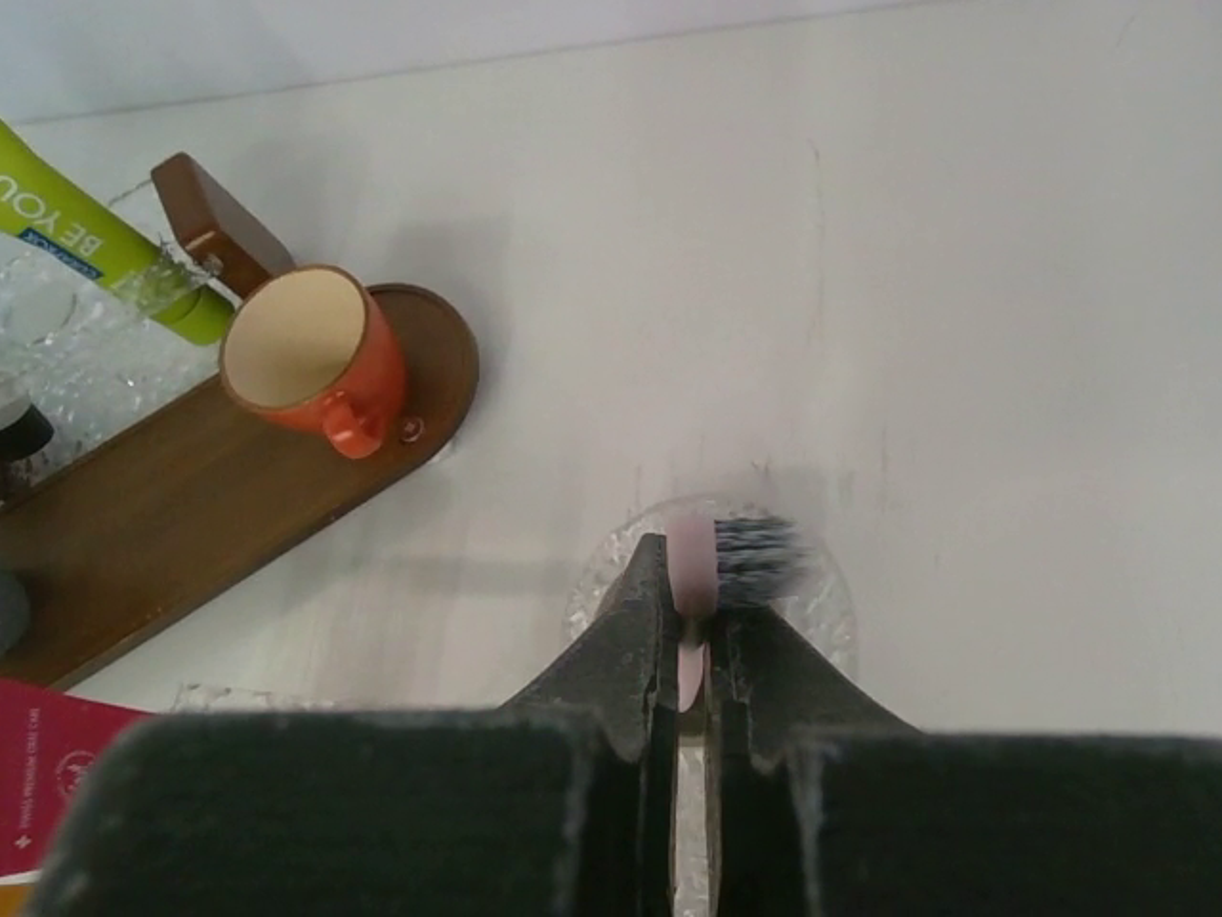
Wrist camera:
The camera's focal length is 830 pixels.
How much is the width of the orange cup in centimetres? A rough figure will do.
7

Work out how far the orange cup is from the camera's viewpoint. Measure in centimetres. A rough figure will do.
32

